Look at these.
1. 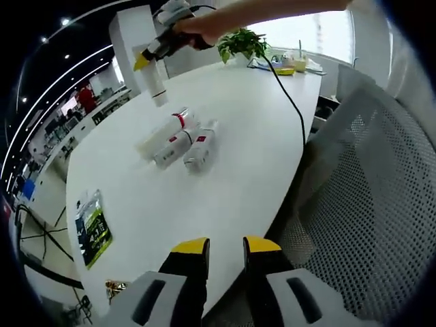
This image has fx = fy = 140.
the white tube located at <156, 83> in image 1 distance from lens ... 27.6 centimeters
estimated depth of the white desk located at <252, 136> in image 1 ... 27.5 centimeters
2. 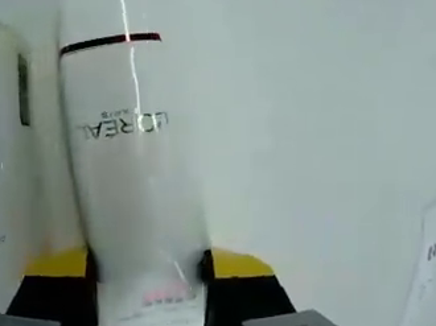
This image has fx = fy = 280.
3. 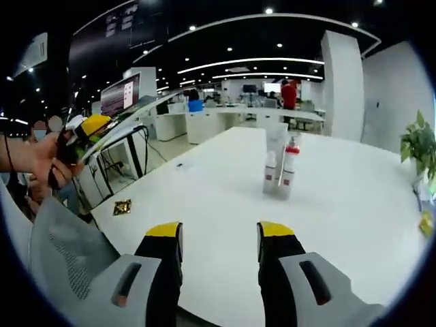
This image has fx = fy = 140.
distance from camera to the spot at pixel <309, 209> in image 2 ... 14.7 centimeters
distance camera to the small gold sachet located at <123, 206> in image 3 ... 33.7 centimeters
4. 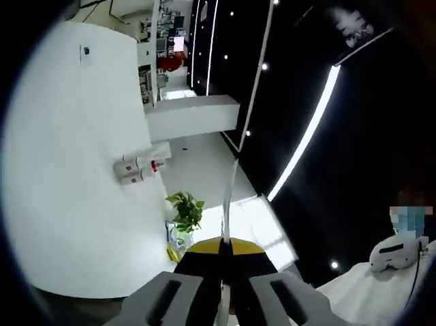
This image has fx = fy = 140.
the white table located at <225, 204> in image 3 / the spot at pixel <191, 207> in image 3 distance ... 8.4 centimeters
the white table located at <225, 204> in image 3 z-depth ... 34.9 centimeters
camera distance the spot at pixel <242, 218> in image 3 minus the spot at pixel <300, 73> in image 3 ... -408.1 centimeters
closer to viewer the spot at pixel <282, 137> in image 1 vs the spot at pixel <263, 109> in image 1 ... the spot at pixel <282, 137> in image 1
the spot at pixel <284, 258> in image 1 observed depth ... 7.2 centimeters
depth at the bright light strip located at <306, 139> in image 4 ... 164.3 centimeters
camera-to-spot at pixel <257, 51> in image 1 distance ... 84.0 centimeters
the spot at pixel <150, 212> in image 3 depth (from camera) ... 32.7 centimeters
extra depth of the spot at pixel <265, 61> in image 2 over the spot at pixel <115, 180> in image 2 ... 4.1 centimeters
